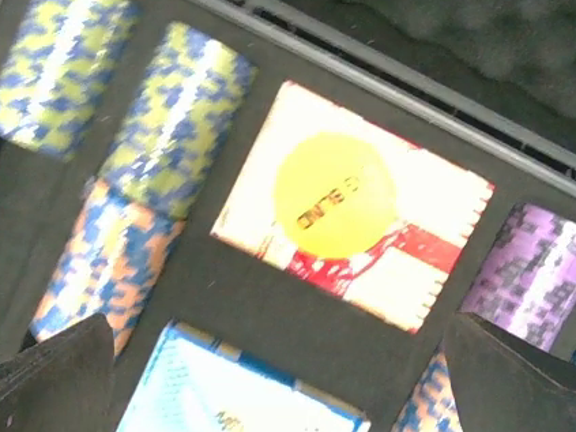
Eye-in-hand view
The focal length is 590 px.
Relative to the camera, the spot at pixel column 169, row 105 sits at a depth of 8.7 inches.
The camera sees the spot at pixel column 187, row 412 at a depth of 9.4 inches.
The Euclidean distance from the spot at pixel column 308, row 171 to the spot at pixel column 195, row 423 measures 4.4 inches.
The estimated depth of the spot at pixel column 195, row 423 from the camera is 9.4 inches.
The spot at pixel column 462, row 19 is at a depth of 8.8 inches.
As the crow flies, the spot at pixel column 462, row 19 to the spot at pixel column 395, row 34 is 1.0 inches.
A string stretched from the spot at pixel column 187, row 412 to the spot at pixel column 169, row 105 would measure 4.8 inches.
